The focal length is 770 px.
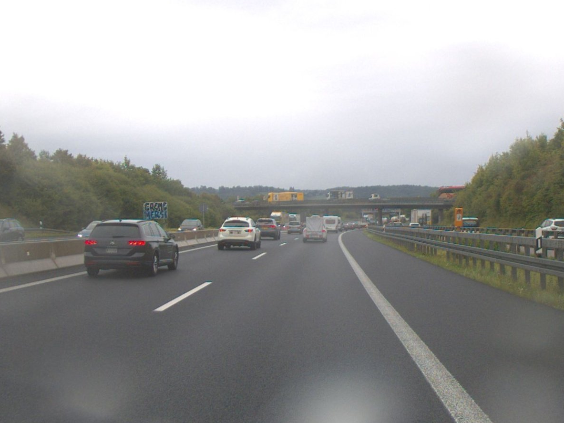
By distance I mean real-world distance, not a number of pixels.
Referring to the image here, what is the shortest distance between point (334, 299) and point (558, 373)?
7.26 metres

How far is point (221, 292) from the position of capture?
16.5 meters

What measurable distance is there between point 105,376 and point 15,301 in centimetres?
754

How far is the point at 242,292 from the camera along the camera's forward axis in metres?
16.8

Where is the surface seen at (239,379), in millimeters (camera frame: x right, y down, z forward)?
(-410, 1565, 7545)

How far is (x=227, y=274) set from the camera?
72.3ft

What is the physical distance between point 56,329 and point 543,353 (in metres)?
6.52

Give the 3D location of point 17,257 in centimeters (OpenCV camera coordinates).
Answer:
(-667, 112, 2002)

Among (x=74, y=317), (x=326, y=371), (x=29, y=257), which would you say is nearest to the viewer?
(x=326, y=371)

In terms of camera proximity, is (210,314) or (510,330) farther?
(210,314)

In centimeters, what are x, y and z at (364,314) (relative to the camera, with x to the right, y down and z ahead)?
(138, 163, 1277)

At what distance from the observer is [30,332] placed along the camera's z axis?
419 inches

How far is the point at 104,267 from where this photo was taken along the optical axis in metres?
19.6

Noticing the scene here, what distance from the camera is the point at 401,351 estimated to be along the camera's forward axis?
905cm

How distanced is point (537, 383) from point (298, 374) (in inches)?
91.0

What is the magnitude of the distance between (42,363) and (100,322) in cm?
322

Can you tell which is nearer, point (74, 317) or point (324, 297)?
point (74, 317)

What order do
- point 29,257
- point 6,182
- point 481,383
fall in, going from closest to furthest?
point 481,383 → point 29,257 → point 6,182

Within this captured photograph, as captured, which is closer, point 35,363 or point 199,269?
point 35,363

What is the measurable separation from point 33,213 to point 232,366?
73507 millimetres

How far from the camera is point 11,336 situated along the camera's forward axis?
1033cm

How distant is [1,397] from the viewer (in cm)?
671

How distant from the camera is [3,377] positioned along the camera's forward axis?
24.8ft
